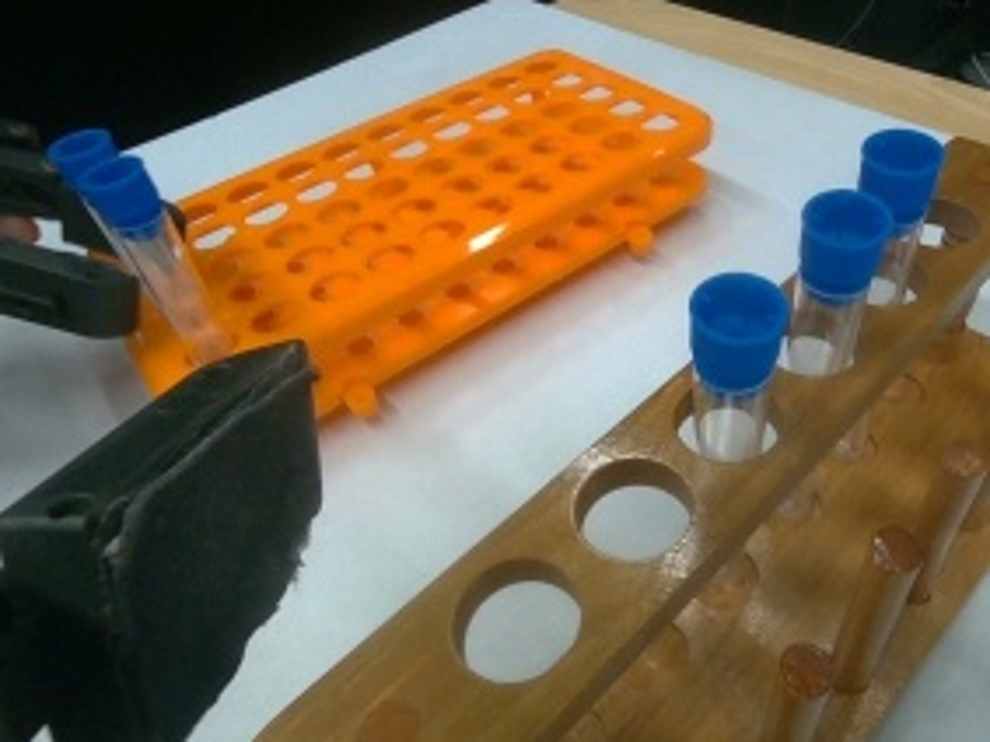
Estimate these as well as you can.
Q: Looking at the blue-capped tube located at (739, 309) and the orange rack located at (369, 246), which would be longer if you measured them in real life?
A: the orange rack
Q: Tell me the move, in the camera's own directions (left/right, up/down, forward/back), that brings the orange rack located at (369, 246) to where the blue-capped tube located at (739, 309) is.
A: right: 0.109 m; down: 0.028 m; back: 0.154 m
